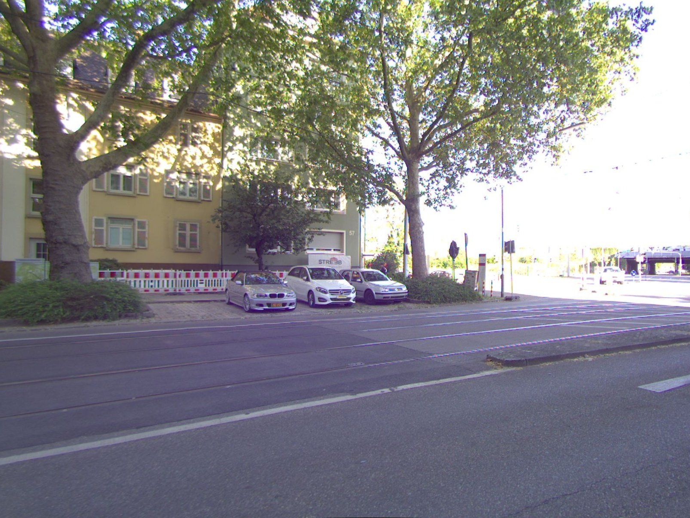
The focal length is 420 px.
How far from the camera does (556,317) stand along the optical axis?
38.1 feet

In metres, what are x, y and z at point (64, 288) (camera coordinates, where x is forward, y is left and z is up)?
(12.65, 7.92, -0.79)

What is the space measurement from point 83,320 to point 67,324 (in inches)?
15.9

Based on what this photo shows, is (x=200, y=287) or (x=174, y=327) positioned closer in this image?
(x=174, y=327)

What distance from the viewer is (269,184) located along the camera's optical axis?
25700mm

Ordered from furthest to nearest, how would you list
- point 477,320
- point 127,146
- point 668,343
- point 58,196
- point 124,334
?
point 127,146
point 58,196
point 477,320
point 124,334
point 668,343

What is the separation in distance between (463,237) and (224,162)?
15.5m

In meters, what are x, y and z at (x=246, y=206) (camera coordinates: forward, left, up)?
(27.57, 6.21, 3.16)

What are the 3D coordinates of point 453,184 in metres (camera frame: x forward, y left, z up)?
(23.01, -5.98, 3.95)

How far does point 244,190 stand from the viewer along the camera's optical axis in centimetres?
2286

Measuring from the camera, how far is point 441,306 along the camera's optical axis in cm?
1522

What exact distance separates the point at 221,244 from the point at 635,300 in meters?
22.3

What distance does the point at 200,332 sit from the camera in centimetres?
909

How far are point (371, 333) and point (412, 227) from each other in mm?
12952

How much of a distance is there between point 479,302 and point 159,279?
46.3 ft

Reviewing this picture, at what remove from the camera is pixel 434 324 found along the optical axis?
10.1 meters

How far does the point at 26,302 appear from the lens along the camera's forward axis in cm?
1174

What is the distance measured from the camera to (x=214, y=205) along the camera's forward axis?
22.8m

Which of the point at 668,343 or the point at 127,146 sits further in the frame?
the point at 127,146

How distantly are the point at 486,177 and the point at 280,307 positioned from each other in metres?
15.0

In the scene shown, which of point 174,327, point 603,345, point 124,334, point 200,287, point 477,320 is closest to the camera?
point 603,345

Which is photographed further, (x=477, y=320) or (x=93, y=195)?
(x=93, y=195)

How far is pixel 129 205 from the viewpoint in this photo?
2482 centimetres
